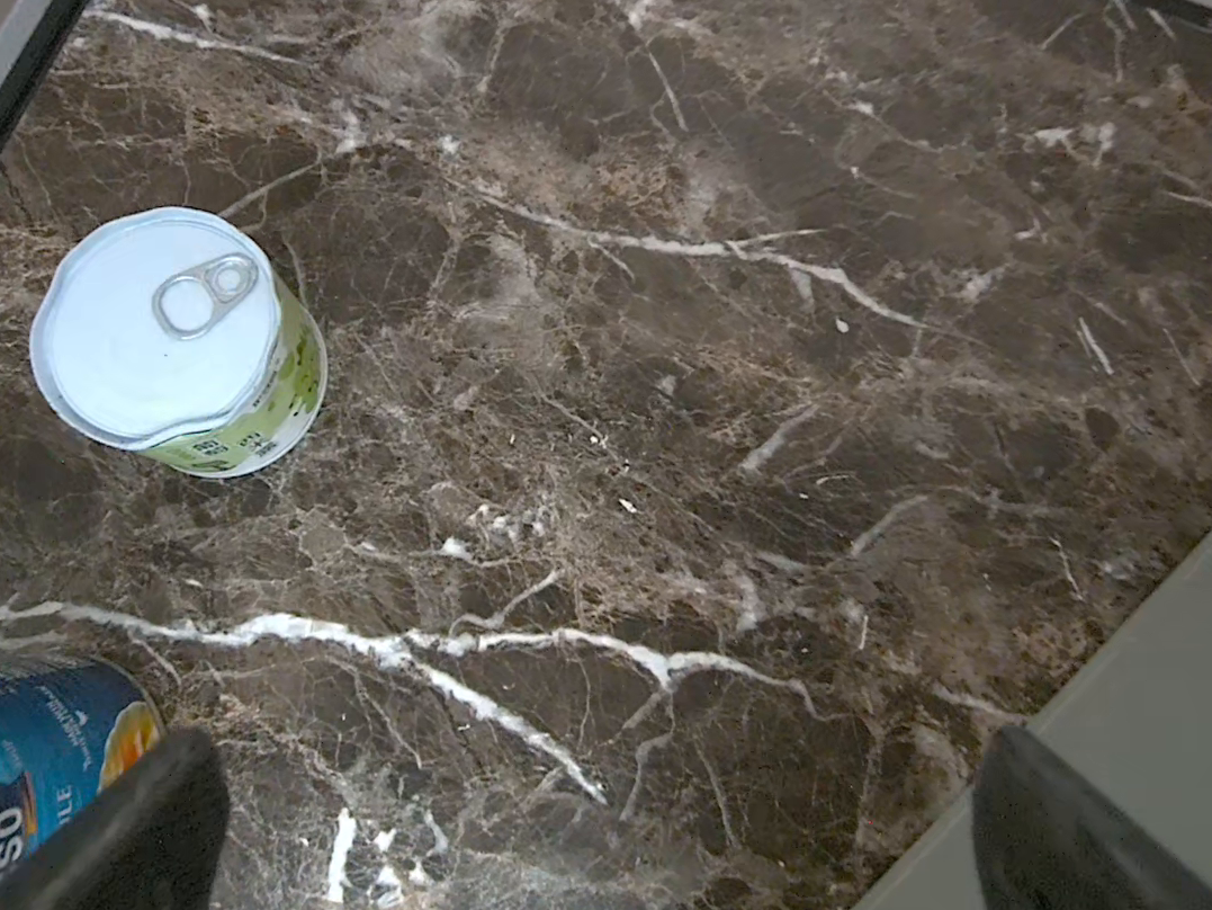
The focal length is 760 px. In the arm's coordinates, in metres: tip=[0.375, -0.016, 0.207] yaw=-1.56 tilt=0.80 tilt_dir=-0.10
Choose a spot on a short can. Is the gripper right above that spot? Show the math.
Short can: at (173, 339)
Spot straight below the gripper: (528, 678)
Gap right in the image: about -0.116 m
Gap up in the image: about 0.099 m
Image right, in the arm's axes = (cos(yaw), sin(yaw)) = (cos(-1.56), sin(-1.56)) = (0.011, -1.000)
Image up, in the arm's axes = (-sin(yaw), cos(yaw)) = (1.000, 0.011)
Move = gap right * image right + gap up * image up = -0.116 * (0.011, -1.000) + 0.099 * (1.000, 0.011) = (0.098, 0.117) m
Goal = tip + move = (0.375, -0.016) + (0.098, 0.117) = (0.473, 0.101) m
Length of the move = sqrt(0.098^2 + 0.117^2) = 0.153 m
Lined up (within 0.02 m)? 0.153 >= 0.02, so no
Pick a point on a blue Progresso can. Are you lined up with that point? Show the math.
Blue Progresso can: at (24, 733)
Spot straight below the gripper: (528, 678)
Gap right in the image: about -0.133 m
Gap up in the image: about -0.006 m
Image right, in the arm's axes = (cos(yaw), sin(yaw)) = (cos(-1.56), sin(-1.56)) = (0.011, -1.000)
Image up, in the arm's axes = (-sin(yaw), cos(yaw)) = (1.000, 0.011)
Move = gap right * image right + gap up * image up = -0.133 * (0.011, -1.000) + (-0.006) * (1.000, 0.011) = (-0.007, 0.133) m
Goal = tip + move = (0.375, -0.016) + (-0.007, 0.133) = (0.368, 0.117) m
Length of the move = sqrt((-0.007)^2 + 0.133^2) = 0.133 m
Lined up (within 0.02 m)? 0.133 >= 0.02, so no
